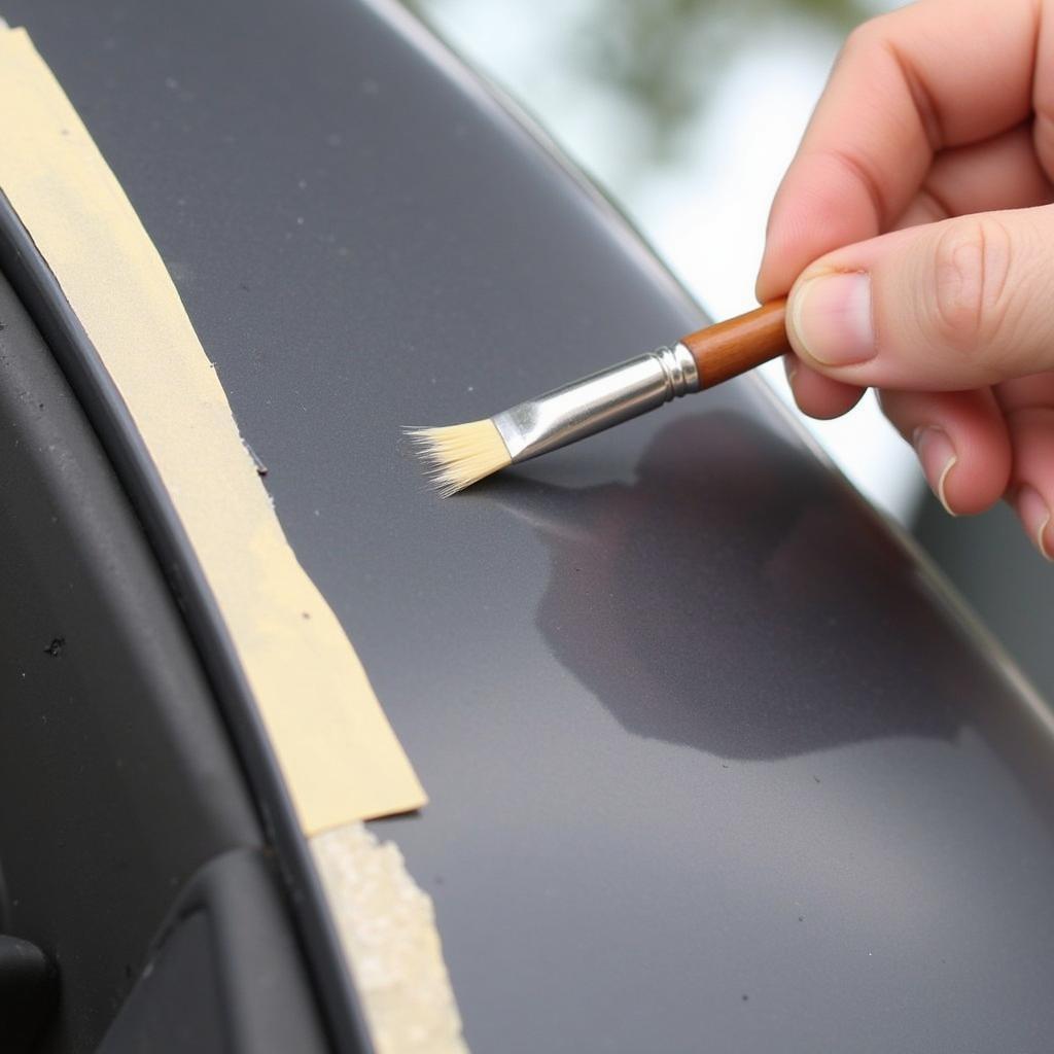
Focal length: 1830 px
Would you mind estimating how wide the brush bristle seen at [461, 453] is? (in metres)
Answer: 0.009 metres
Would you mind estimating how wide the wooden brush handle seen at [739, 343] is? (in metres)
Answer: 0.009 metres
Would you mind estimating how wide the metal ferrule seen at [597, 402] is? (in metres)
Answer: 0.008 metres
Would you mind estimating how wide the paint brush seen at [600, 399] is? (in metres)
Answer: 0.008 metres
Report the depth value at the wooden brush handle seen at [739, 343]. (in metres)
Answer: 0.287 metres
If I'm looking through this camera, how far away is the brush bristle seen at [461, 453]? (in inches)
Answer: 10.2 inches
